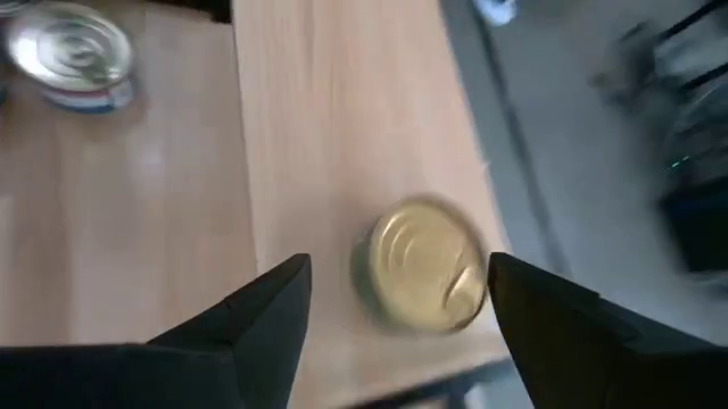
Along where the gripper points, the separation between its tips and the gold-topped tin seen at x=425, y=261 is 10.4 centimetres.
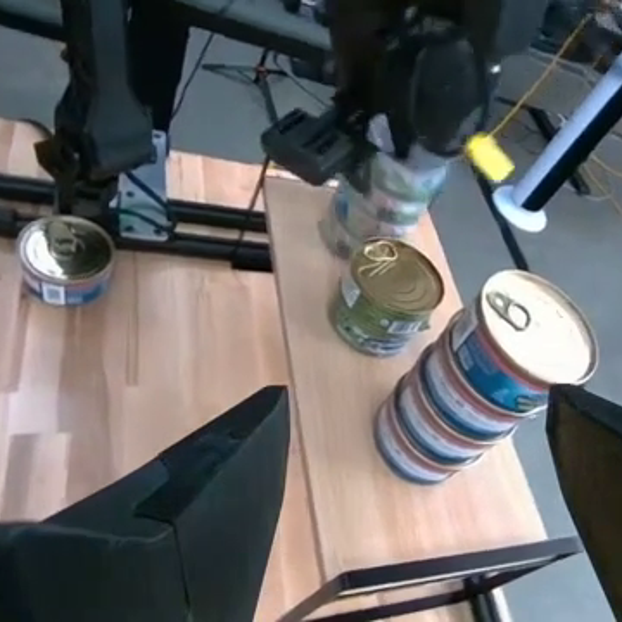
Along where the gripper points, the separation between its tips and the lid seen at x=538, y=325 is 23.0 centimetres.
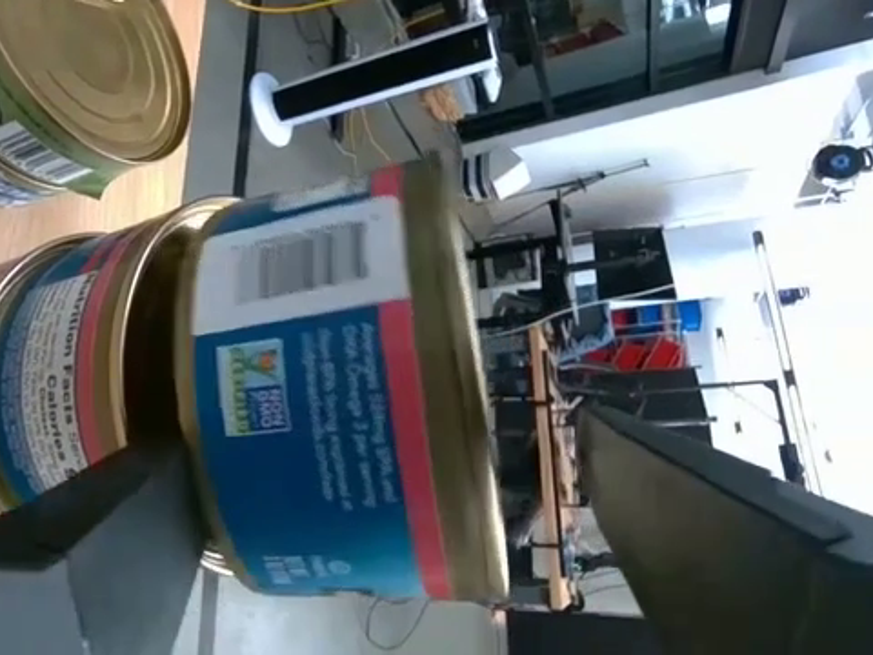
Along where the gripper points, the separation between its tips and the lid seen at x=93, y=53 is 10.8 centimetres.
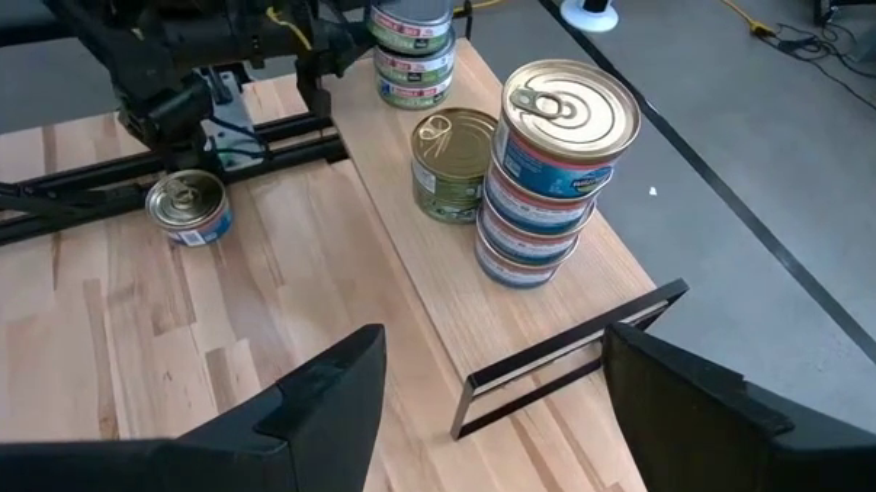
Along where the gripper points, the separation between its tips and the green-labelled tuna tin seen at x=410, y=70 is 41.0 centimetres.
